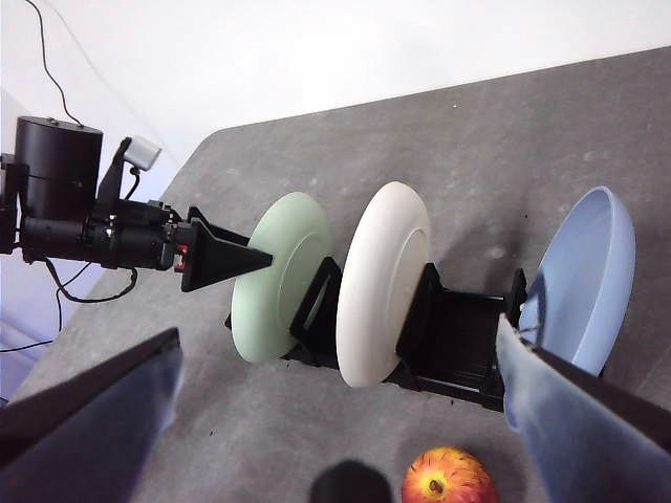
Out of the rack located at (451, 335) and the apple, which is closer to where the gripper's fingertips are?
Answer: The apple
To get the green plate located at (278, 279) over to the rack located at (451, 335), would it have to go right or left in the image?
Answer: Right
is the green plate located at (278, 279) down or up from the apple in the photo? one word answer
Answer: Up
